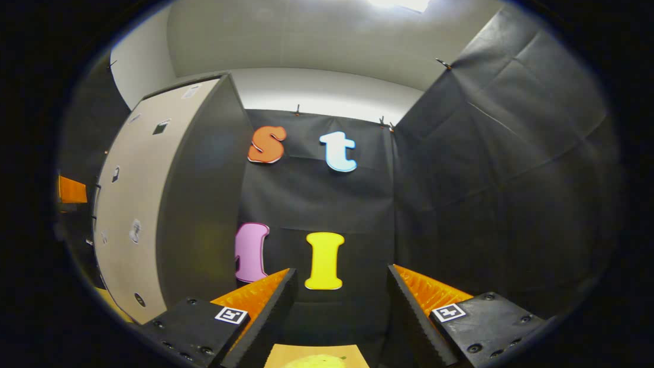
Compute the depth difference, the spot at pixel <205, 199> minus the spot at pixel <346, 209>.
About -460 mm.
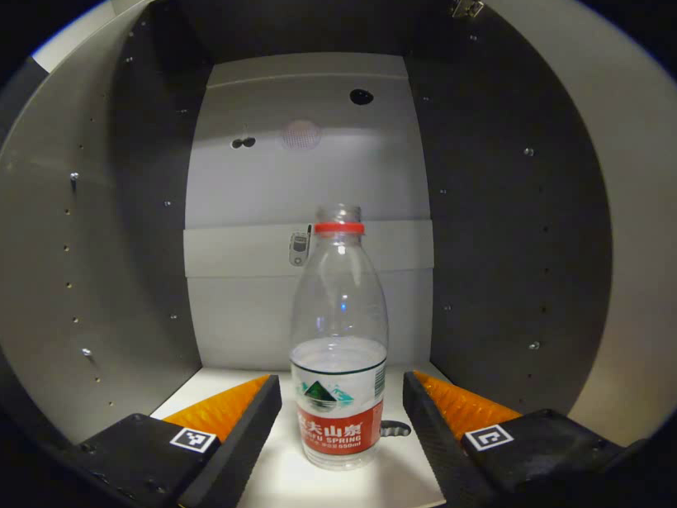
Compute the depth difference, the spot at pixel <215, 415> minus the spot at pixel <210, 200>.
About -246 mm.
